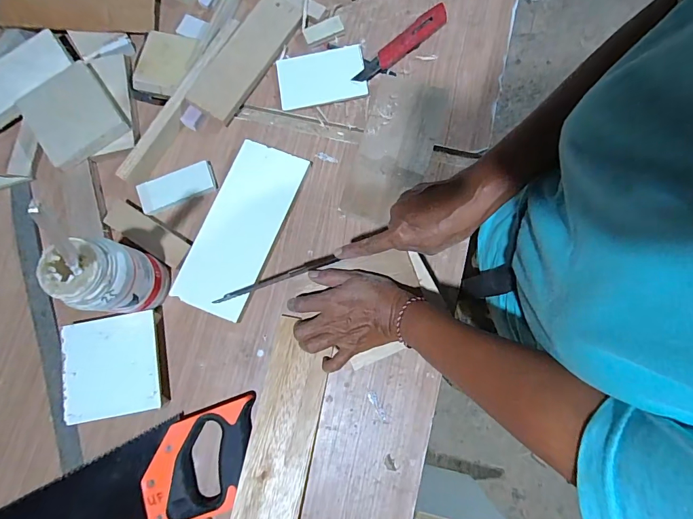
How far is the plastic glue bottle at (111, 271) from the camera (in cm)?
43.5
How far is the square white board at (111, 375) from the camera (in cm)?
48.1
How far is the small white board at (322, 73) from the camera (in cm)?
54.9
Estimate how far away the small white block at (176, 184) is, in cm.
52.2
